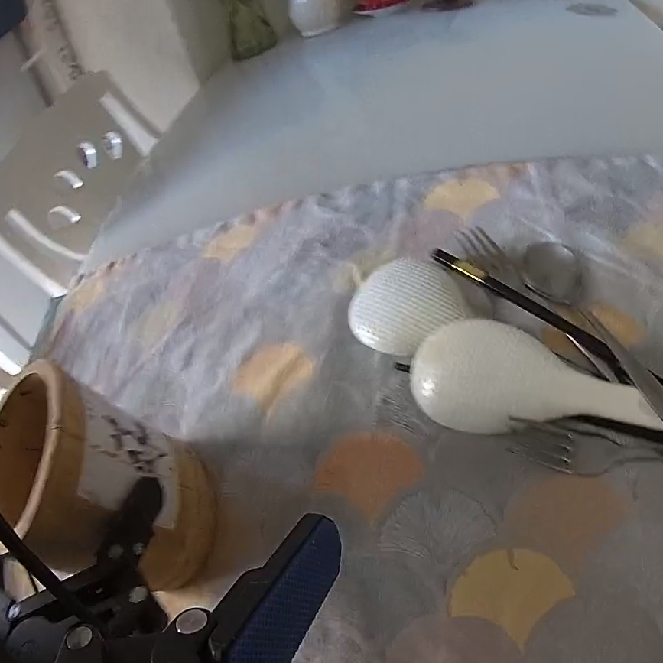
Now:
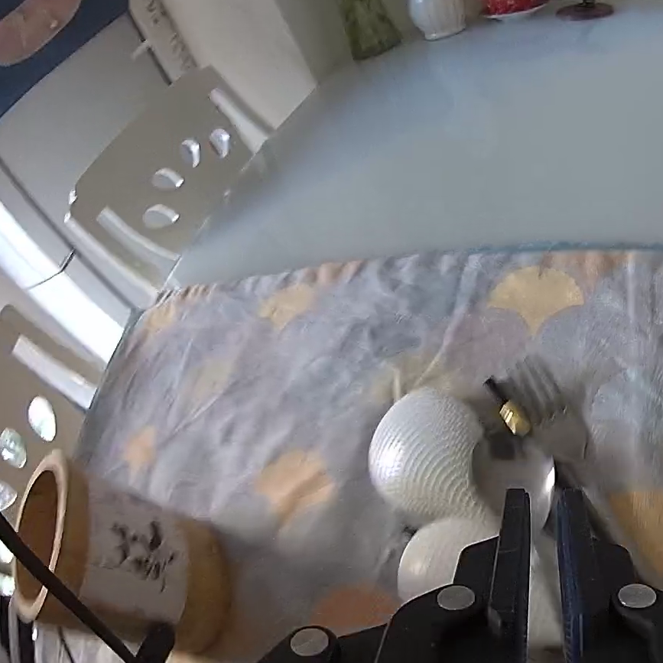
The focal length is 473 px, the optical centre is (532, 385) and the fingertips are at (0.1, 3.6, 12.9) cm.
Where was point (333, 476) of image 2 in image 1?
[313, 353]
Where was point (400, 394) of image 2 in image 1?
[362, 278]
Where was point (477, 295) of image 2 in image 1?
[411, 203]
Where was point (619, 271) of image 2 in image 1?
[524, 174]
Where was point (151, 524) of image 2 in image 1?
[137, 424]
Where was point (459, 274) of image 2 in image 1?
[391, 192]
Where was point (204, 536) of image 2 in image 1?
[184, 445]
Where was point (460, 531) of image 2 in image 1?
[467, 325]
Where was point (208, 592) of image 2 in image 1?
[196, 494]
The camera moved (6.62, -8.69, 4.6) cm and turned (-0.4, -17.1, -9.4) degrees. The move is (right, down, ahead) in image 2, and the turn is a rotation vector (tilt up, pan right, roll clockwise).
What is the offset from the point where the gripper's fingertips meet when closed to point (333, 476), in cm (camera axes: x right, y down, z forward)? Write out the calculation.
Same point in image 1: (313, 353)
Lens distortion: too large to triangulate
Depth by eye ~ 24.7 cm
Right of the camera ~ -11.3 cm
Down from the camera ~ 5.1 cm
From the fingertips = (right, down, depth) - fingertips = (-11.3, 5.1, 24.7) - (0.1, 3.6, 12.9) = (-11.4, 1.5, 11.8) cm
Would closing now pinch that exact spot? no
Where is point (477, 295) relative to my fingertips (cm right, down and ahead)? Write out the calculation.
Same point in image 1: (411, 203)
Lens distortion: too large to triangulate
Depth by eye ~ 28.7 cm
Right of the camera ~ -3.4 cm
Down from the camera ~ -5.6 cm
From the fingertips = (right, down, depth) - fingertips = (-3.4, -5.6, 28.7) - (0.1, 3.6, 12.9) = (-3.5, -9.2, 15.8) cm
Would closing now pinch that exact spot? no
